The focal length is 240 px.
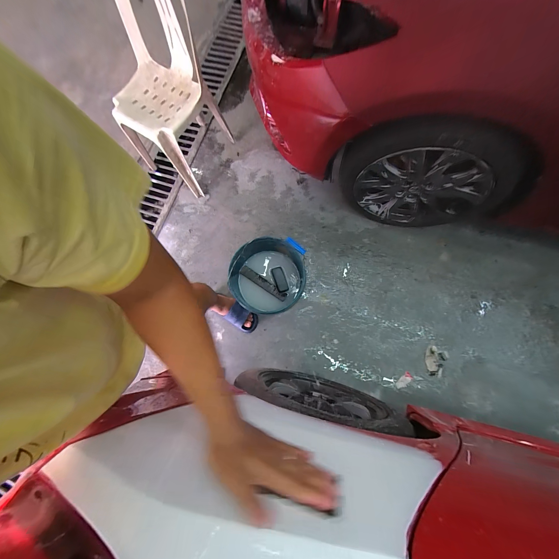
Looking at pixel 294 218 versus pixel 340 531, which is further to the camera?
pixel 294 218

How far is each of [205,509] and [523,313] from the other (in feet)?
5.323

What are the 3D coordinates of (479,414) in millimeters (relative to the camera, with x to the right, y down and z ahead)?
(935, 633, 1124)

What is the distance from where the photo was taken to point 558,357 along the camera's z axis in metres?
1.184

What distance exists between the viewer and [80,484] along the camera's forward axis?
12.34 inches

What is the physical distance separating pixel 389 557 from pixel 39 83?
0.518m

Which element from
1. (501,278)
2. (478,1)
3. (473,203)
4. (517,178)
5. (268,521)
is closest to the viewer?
(268,521)

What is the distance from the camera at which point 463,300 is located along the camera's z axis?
4.044 ft

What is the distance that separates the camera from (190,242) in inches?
55.45

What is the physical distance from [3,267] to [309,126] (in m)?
1.307

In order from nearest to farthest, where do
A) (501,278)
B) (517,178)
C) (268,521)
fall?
1. (268,521)
2. (517,178)
3. (501,278)

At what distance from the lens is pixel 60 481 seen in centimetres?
32.6

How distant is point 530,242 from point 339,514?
5.409 feet

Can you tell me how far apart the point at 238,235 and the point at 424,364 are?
3.788 ft

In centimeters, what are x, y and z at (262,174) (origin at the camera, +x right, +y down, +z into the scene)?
(-10.8, -65.8, 150.2)

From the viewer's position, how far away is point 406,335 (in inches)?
46.23

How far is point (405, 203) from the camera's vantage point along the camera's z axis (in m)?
1.124

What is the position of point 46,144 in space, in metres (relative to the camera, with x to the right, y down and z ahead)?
(-0.150, -0.087, 0.154)

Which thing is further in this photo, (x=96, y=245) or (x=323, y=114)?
(x=323, y=114)

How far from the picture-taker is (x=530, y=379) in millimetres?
1132

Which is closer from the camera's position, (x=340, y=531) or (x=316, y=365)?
(x=340, y=531)

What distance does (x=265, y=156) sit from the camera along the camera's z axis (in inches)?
58.81

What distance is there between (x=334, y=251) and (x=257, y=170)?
28.25 inches
